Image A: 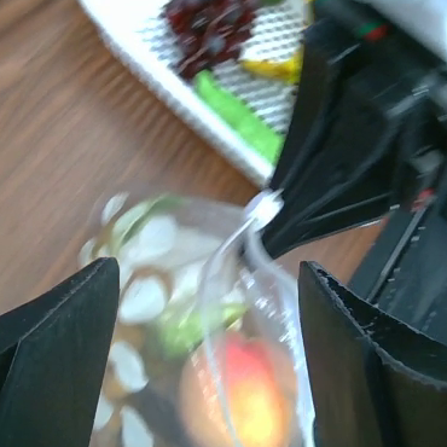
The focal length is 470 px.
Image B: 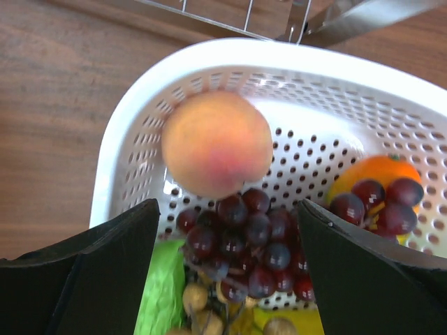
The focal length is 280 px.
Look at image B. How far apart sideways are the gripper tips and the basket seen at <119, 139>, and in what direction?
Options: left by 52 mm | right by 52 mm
left by 52 mm
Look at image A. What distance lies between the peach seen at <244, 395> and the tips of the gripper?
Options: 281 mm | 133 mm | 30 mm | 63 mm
133 mm
